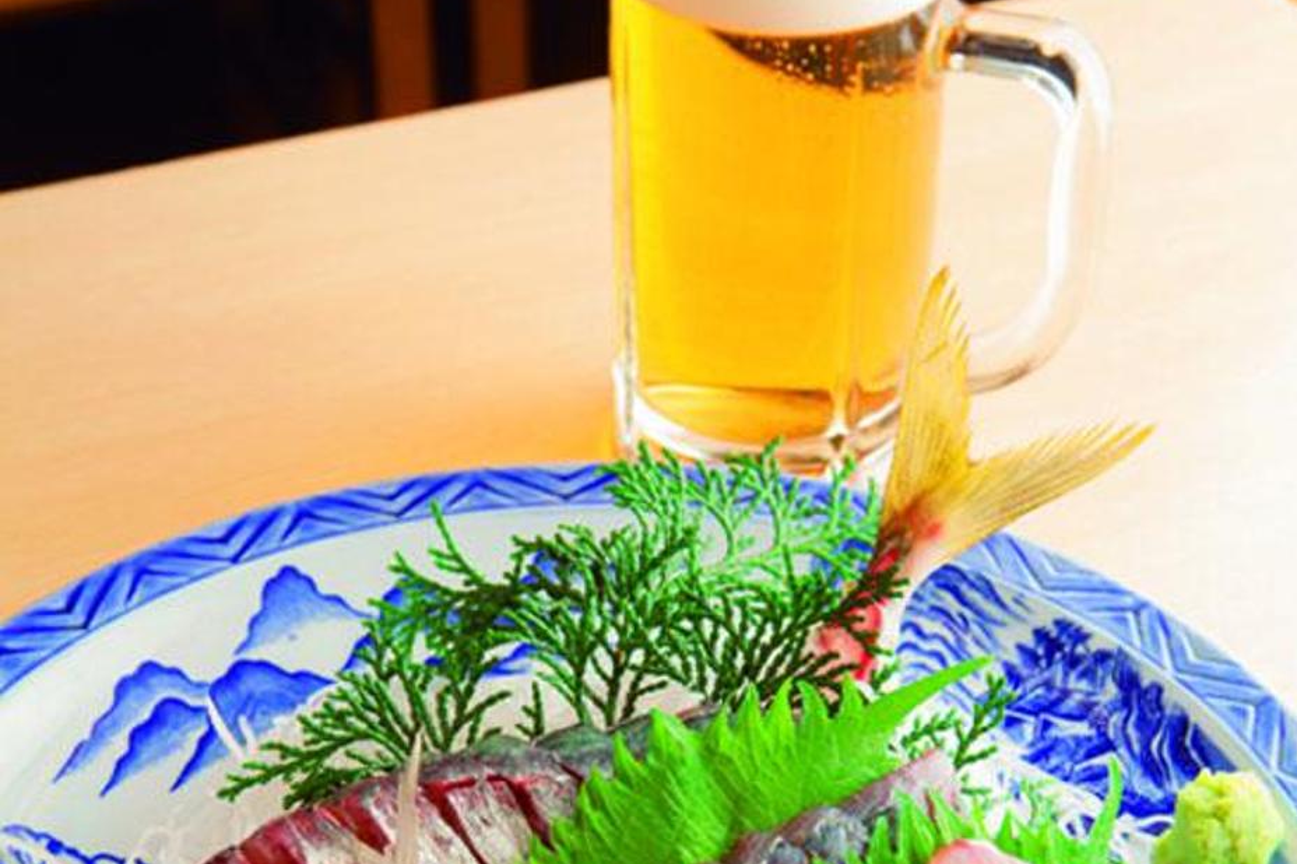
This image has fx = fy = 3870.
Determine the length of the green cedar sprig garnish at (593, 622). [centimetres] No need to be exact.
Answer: Somewhere around 14 cm.
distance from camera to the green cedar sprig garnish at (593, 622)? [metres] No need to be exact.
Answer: Its depth is about 0.78 m.
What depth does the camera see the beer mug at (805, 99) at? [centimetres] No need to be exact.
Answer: 82 cm from the camera.
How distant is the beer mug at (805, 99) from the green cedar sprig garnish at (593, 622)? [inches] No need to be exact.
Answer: About 5 in, straight-line.
